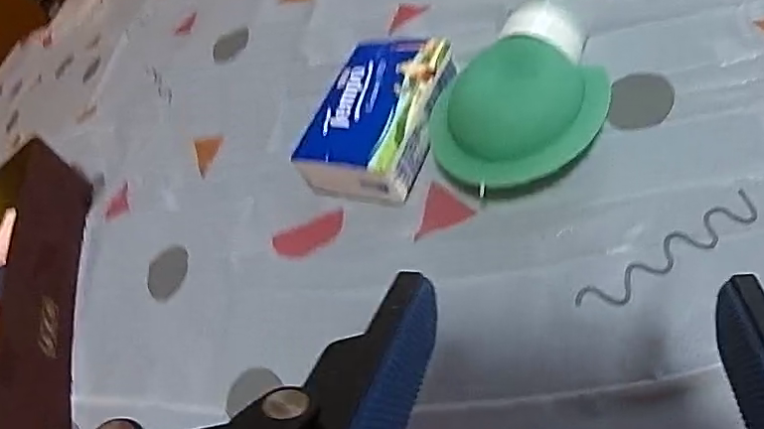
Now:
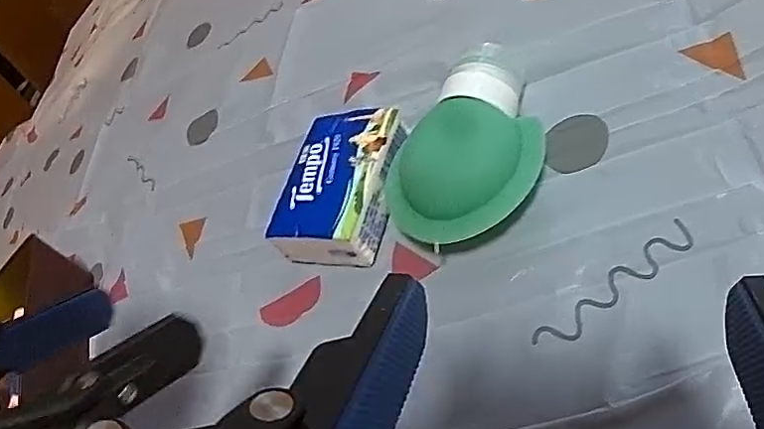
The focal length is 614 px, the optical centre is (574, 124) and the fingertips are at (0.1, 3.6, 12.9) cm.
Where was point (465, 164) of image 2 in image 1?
[522, 105]
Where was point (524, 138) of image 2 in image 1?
[587, 86]
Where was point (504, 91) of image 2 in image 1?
[569, 37]
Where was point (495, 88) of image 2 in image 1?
[561, 32]
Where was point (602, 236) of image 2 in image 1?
[660, 199]
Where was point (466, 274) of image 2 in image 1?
[508, 224]
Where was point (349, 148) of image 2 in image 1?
[394, 76]
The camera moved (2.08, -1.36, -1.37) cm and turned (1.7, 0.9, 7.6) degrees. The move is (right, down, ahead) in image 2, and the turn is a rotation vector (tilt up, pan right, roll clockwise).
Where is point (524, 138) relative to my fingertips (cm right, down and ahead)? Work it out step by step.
Match in image 1: (587, 86)
Lens distortion: small
Corrected for the turn = (587, 86) rotated by (-1.7, -0.9, -7.6) degrees = (573, 103)
Disparity in x = 573 - 524 = 49 px
Pixels from centre = 573 - 574 = -1 px
Depth = (focal length · move right - pixels from centre · move ahead) / disparity = (614 · 2.08 - (-1) · (-1.37)) / 49 = (1277.12 - 1.37) / 49 = 1275.75 / 49 = 26.0 cm
Right of the camera = (x - centre x) · depth / focal length = (524 - 574) · 26.0 / 614 = -2.1 cm
Down from the camera = (y - centre y) · depth / focal length = (138 - 124) · 26.0 / 614 = 0.6 cm
From the fingertips = (right, down, depth) - fingertips = (-2.1, 0.6, 26.0) - (0.1, 3.6, 12.9) = (-2.2, -3.0, 13.1) cm
Between the fingers? no
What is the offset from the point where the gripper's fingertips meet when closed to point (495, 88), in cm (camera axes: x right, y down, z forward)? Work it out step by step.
Match in image 1: (561, 32)
Lens distortion: small
Corrected for the turn = (561, 32) rotated by (-1.7, -0.9, -7.6) degrees = (541, 54)
Disparity in x = 541 - 495 = 46 px
Pixels from centre = 541 - 574 = -33 px
Depth = (focal length · move right - pixels from centre · move ahead) / disparity = (614 · 2.08 - (-33) · (-1.37)) / 46 = (1277.12 - 45.21) / 46 = 1231.91 / 46 = 26.8 cm
Right of the camera = (x - centre x) · depth / focal length = (495 - 574) · 26.8 / 614 = -3.4 cm
Down from the camera = (y - centre y) · depth / focal length = (88 - 124) · 26.8 / 614 = -1.6 cm
From the fingertips = (right, down, depth) - fingertips = (-3.4, -1.6, 26.8) - (0.1, 3.6, 12.9) = (-3.5, -5.2, 13.9) cm
Between the fingers? no
